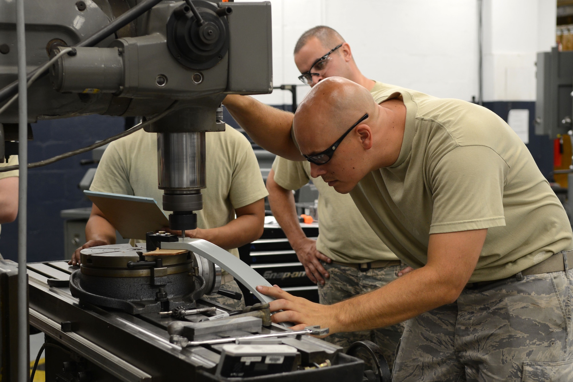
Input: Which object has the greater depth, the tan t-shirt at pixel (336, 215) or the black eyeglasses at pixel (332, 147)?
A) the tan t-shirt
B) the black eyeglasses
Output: A
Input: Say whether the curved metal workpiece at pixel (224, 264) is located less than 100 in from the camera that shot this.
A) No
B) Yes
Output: B
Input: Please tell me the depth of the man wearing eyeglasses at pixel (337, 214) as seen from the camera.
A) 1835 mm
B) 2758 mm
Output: B
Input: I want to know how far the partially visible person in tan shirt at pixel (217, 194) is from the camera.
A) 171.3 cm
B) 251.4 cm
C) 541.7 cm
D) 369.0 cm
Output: B
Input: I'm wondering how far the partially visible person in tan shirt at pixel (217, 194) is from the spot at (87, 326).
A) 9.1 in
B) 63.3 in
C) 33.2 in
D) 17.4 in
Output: C
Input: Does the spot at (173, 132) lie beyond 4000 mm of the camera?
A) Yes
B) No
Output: B
